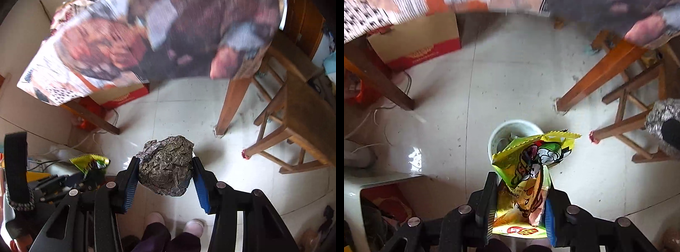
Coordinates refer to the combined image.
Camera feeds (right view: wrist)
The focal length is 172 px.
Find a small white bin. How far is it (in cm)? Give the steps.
Position in the image: (502, 135)
Endpoints: (487, 147), (532, 123)
Span in the image = √((532 - 487)² + (147 - 123)²) = 51 px
Physical span ≈ 15.8 cm
Distance from the camera = focal length · physical span / span in the image = 172 · 15.8 / 51 = 53.3 cm
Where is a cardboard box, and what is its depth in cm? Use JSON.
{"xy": [418, 40], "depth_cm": 53.7}
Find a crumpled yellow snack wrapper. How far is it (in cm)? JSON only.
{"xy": [533, 161], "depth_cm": 10.8}
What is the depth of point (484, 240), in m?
0.065
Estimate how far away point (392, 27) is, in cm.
39.7
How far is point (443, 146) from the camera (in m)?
0.644
